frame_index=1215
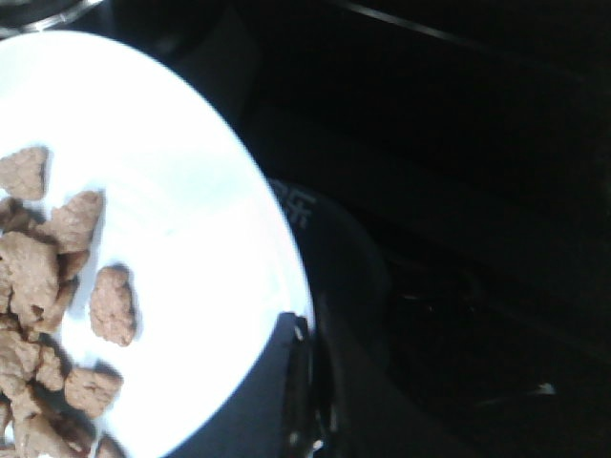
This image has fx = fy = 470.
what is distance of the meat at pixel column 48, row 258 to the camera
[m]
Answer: 0.151 m.
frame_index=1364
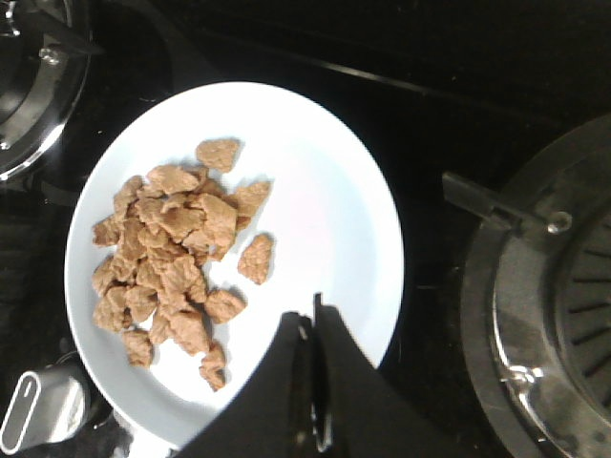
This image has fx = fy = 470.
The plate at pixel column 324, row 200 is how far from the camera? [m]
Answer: 0.233 m.
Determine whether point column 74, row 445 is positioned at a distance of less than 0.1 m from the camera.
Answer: No.
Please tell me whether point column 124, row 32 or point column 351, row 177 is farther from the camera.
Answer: Point column 124, row 32.
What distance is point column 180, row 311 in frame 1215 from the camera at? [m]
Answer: 0.142 m.
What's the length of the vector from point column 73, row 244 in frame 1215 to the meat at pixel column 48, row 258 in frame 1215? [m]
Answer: 0.009 m.
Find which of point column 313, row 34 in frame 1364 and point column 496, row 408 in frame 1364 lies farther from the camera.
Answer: Point column 313, row 34 in frame 1364.
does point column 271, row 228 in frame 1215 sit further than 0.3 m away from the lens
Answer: No.
